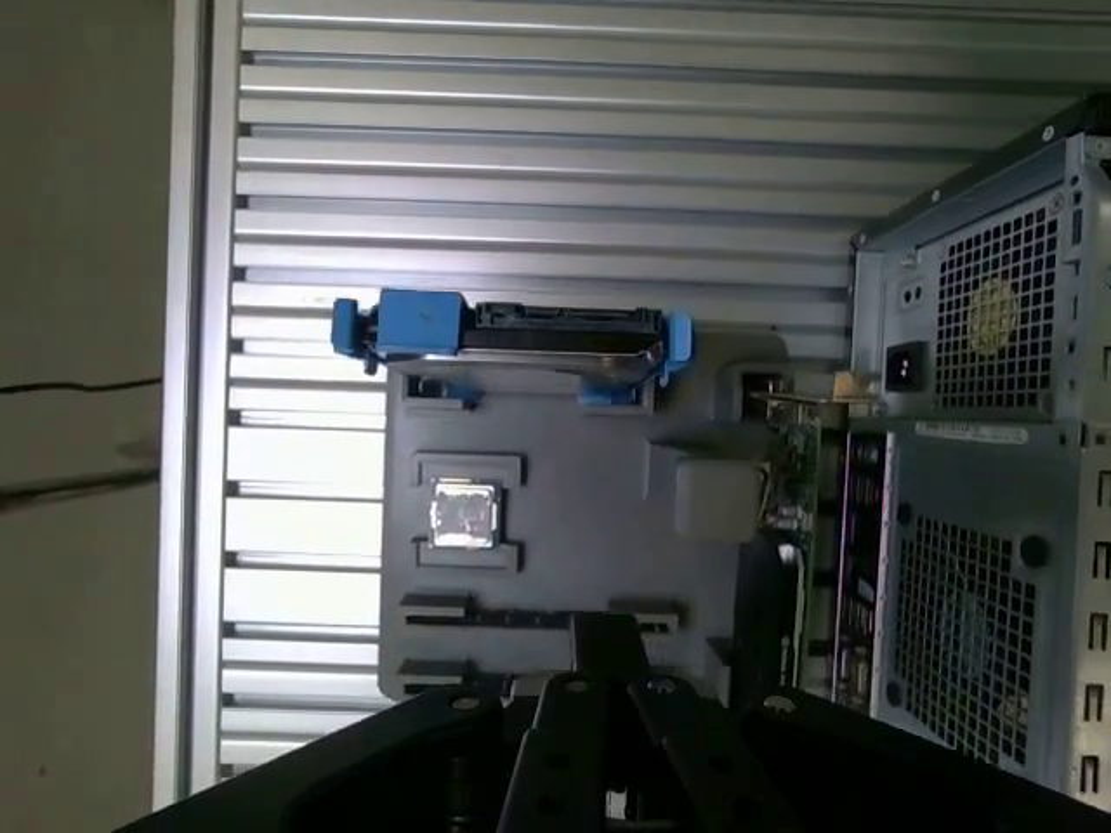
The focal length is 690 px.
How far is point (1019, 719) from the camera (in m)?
0.23
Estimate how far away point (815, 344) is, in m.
0.38
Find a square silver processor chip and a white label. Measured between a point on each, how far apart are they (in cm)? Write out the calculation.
Square silver processor chip: at (464, 504), depth ≈ 35.9 cm
White label: at (997, 434), depth ≈ 24.6 cm
Gap in the image plane ≈ 21.1 cm
Depth gap = 35.9 - 24.6 = 11.3 cm
Distance = √(gap in the image plane² + depth gap²) = √(21.1² + 11.3²) = 23.9 cm
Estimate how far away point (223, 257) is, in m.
0.38
